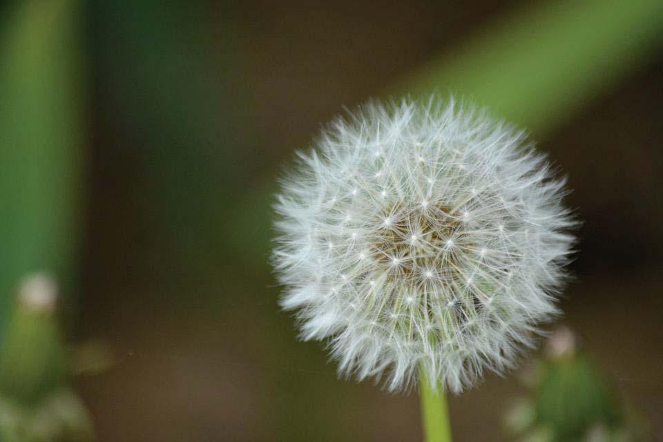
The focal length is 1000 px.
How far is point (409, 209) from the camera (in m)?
0.147
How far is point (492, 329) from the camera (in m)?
0.145
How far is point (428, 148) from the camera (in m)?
0.153
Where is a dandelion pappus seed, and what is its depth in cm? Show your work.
Pixel: (423, 242)
Endpoints: (277, 224), (565, 261)
Size in pixels = sqrt((565 - 277)**2 + (261 - 224)**2) = 290 px
Physical size ~ 4.3 cm
Depth = focal length * physical size / size in pixels = 1000 * 4.3 / 290 = 14.8 cm
